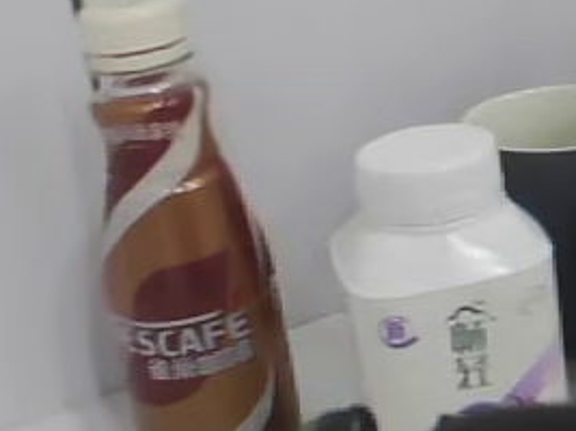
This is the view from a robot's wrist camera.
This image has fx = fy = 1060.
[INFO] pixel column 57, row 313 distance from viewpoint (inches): 16.1
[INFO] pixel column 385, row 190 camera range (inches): 10.7
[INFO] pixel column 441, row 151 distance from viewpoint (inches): 10.9
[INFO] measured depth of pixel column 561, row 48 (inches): 18.7
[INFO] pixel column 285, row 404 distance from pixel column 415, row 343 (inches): 4.1
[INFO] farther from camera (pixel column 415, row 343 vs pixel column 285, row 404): pixel column 285, row 404
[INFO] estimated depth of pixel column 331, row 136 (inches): 17.5
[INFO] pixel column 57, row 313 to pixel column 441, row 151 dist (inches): 7.5
